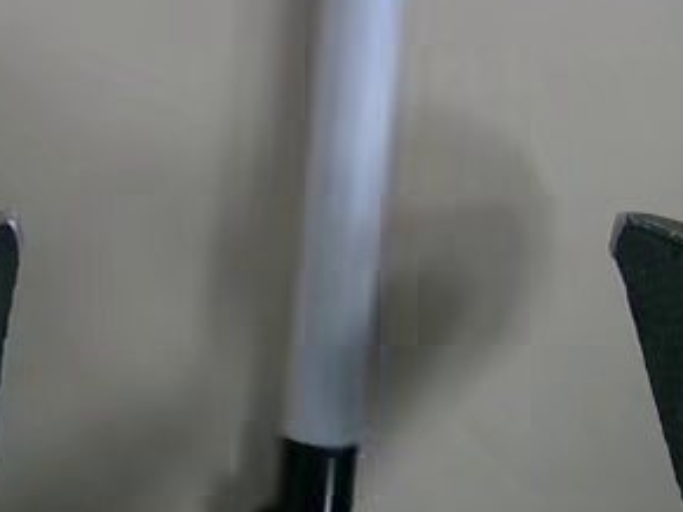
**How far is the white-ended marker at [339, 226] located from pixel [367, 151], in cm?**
Looks like 1cm.

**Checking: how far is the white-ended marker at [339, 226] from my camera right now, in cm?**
About 11cm from the camera.

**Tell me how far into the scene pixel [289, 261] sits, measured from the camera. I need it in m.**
Close to 0.12m.

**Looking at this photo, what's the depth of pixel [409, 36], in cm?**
Maybe 12cm.

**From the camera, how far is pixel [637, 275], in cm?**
That's 10cm.

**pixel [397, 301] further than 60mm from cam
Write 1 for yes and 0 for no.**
1

